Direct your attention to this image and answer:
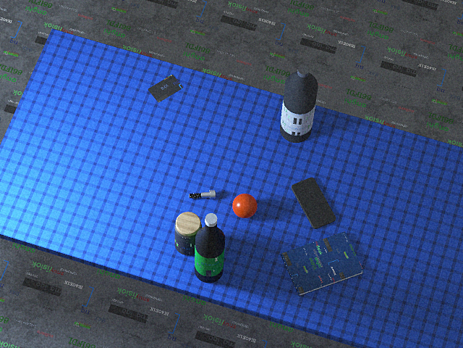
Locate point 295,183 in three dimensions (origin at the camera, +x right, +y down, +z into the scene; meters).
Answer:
(0.174, 0.027, 4.542)

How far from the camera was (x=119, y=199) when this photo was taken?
177.65 inches

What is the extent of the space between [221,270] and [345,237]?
35.1 centimetres

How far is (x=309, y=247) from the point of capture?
175.14 inches

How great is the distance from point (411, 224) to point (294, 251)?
0.334m

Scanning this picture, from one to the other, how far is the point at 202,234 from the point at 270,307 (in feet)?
1.007

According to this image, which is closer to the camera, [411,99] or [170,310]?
[170,310]

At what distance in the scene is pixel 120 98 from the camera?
15.295ft

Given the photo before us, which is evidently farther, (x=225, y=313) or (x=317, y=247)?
(x=225, y=313)

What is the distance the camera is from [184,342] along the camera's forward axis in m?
5.161

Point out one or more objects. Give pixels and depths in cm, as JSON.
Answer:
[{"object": "jar", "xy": [187, 233], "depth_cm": 432.7}, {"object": "book", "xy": [322, 263], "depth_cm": 442.7}]

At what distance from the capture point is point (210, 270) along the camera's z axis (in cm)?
433.6

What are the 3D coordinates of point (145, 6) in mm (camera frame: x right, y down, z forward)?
(-295, -576, 5746)

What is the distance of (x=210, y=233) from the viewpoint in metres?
4.196

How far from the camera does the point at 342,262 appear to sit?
4.431 m

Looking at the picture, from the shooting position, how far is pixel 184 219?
14.258ft

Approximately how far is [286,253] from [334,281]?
0.148 m
